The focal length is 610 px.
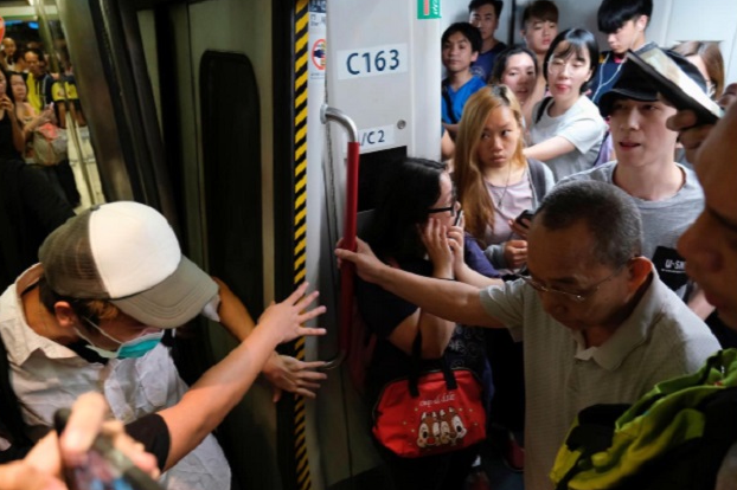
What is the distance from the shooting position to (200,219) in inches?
107

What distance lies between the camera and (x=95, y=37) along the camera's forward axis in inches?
91.1

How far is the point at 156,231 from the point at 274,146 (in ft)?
1.68

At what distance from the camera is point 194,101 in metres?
2.55

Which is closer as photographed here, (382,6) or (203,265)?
(382,6)

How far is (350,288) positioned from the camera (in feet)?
7.38

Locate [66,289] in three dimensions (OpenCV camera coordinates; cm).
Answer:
(-76, 11, 154)

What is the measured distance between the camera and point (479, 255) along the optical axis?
254 centimetres

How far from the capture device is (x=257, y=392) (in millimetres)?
2494

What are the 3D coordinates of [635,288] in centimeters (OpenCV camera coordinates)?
(68, 11, 157)

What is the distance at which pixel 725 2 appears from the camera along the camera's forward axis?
15.2 feet

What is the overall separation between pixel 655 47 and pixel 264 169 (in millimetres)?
1329

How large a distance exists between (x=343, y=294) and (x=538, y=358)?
2.47ft

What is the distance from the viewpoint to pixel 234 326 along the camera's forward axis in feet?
7.30

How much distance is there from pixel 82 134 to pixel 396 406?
1706 millimetres

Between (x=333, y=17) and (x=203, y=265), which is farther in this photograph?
(x=203, y=265)

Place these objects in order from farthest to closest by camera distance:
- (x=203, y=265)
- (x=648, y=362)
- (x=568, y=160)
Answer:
1. (x=568, y=160)
2. (x=203, y=265)
3. (x=648, y=362)

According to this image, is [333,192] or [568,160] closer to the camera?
[333,192]

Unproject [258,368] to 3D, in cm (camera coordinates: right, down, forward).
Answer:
(-33, 37, 183)

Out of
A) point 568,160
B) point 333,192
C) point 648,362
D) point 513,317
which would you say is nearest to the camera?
point 648,362

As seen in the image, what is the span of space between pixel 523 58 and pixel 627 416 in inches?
142

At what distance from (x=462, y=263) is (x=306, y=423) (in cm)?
88

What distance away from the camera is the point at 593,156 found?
139 inches
